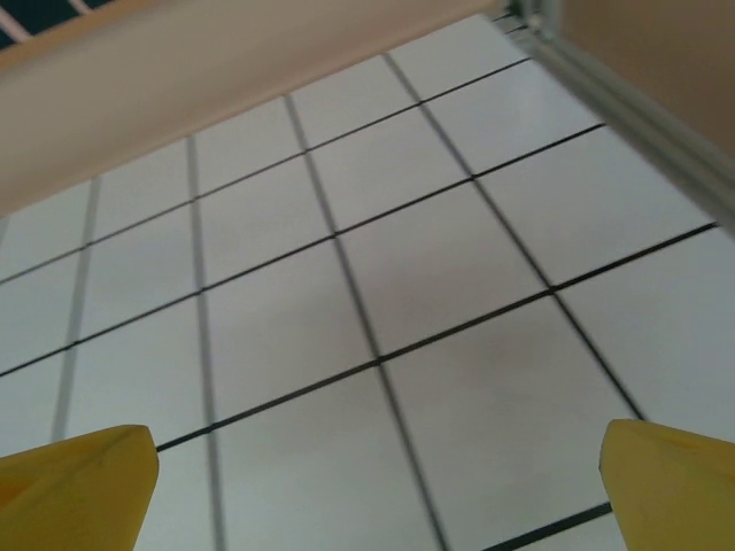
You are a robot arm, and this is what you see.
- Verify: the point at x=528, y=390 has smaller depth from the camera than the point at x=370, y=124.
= yes
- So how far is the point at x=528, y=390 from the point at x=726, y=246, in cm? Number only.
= 12.9
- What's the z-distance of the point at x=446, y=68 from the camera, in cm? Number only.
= 38.4
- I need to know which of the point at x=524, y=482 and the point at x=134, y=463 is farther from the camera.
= point at x=524, y=482
